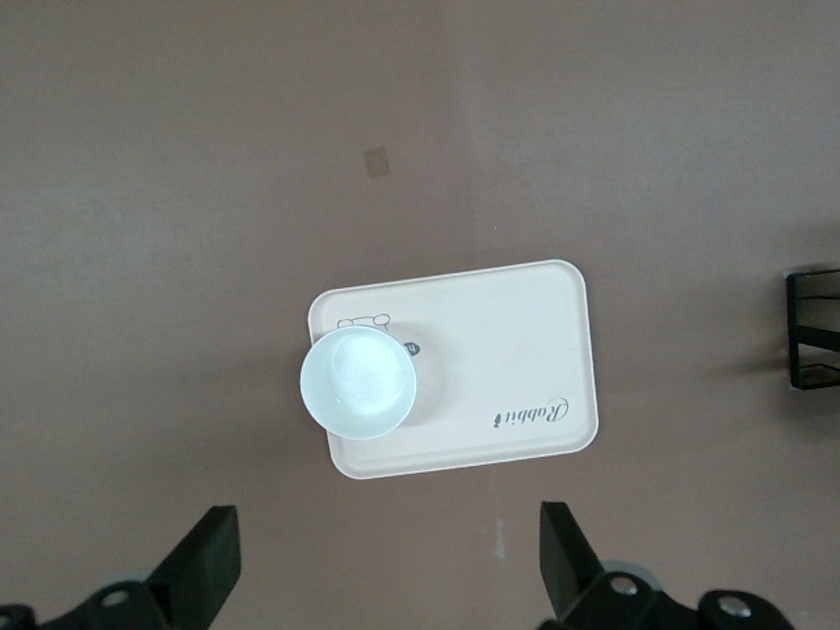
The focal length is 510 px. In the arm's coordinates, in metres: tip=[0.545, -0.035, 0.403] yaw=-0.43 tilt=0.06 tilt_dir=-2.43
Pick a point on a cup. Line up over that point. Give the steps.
Cup: at (357, 373)
Spot straight below the gripper: (425, 322)
Offset right in the image ~ -0.075 m
Offset up in the image ~ -0.053 m
Image right, in the arm's axes = (cos(yaw), sin(yaw)) = (cos(-0.43), sin(-0.43)) = (0.909, -0.417)
Image up, in the arm's axes = (-sin(yaw), cos(yaw)) = (0.417, 0.909)
Move = offset right * image right + offset up * image up = -0.075 * (0.909, -0.417) + (-0.053) * (0.417, 0.909) = (-0.090, -0.017) m
New position = tip + move = (0.545, -0.035) + (-0.090, -0.017) = (0.455, -0.052) m
Distance to move = sqrt((-0.090)**2 + (-0.017)**2) = 0.092 m
Already lined up (within 0.02 m)? 0.092 >= 0.02, so no
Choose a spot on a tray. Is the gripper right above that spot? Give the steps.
Tray: at (496, 337)
Spot straight below the gripper: (425, 322)
Offset right in the image ~ 0.080 m
Offset up in the image ~ -0.018 m
Image right, in the arm's axes = (cos(yaw), sin(yaw)) = (cos(-0.43), sin(-0.43)) = (0.909, -0.417)
Image up, in the arm's axes = (-sin(yaw), cos(yaw)) = (0.417, 0.909)
Move = offset right * image right + offset up * image up = 0.080 * (0.909, -0.417) + (-0.018) * (0.417, 0.909) = (0.065, -0.050) m
New position = tip + move = (0.545, -0.035) + (0.065, -0.050) = (0.610, -0.085) m
Distance to move = sqrt(0.065**2 + (-0.050)**2) = 0.082 m
Lined up (within 0.02 m)? 0.082 >= 0.02, so no
